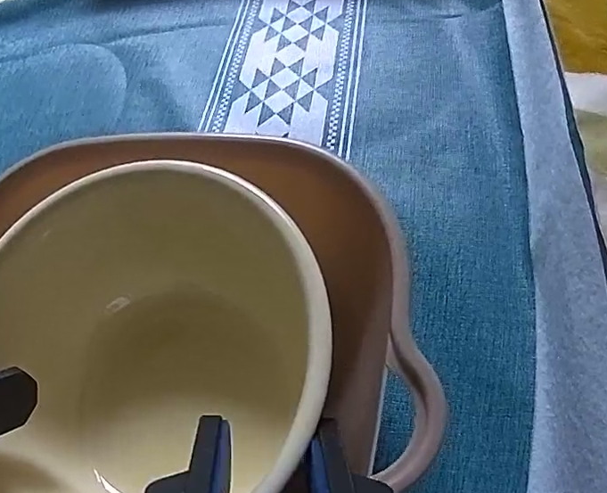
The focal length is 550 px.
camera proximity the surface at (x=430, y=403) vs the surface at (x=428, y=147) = The surface at (x=430, y=403)
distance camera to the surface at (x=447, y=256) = 7.2 inches
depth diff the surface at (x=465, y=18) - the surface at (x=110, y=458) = 3.7 inches
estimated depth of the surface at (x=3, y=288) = 5.3 inches
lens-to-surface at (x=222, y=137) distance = 5.7 inches
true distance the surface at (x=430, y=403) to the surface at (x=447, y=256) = 3.5 inches
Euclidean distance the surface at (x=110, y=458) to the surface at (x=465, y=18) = 9.2 inches
